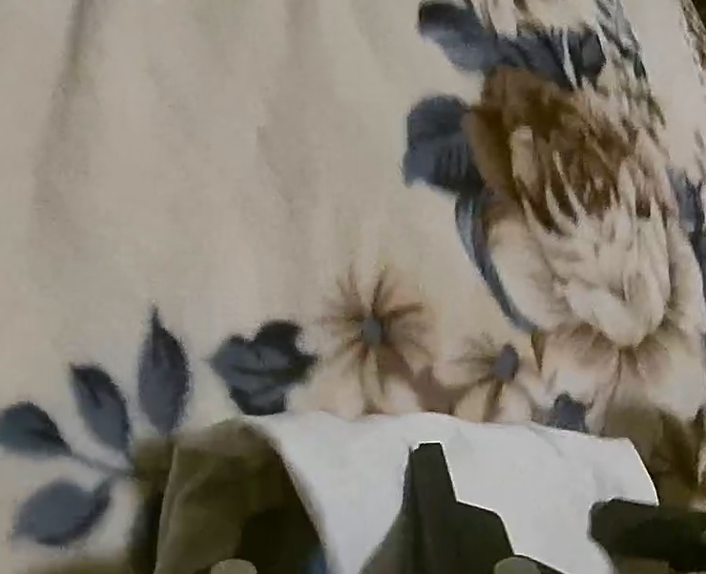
Query: How far does the small white garment seen at (363, 489) lie from the point of view of this shot? Roughly is fine.
Result: 4 inches.
Query: From this vantage point, how far off is the point at (700, 545)? Roughly is fine.
Result: 6 inches.
Query: Which of these two is further from the camera: the point at (29, 87), the point at (325, 389)?
Result: The point at (325, 389).
